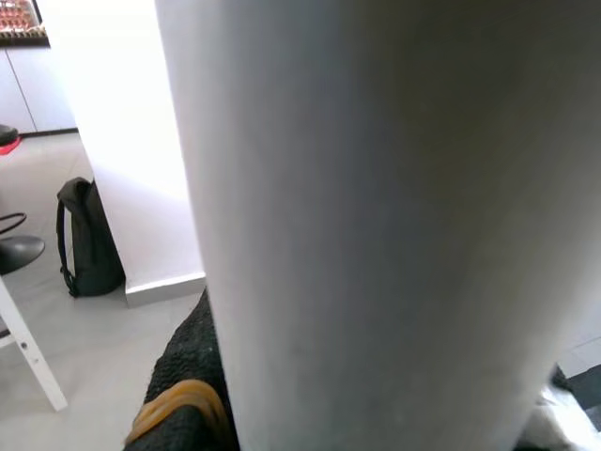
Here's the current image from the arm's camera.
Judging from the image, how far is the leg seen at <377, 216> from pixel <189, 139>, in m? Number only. 0.029
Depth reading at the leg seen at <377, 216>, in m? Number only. 0.044
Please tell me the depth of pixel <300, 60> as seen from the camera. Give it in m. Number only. 0.040
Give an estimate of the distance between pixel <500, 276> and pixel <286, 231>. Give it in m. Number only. 0.027
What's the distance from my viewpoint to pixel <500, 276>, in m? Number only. 0.047
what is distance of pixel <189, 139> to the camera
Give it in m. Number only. 0.054
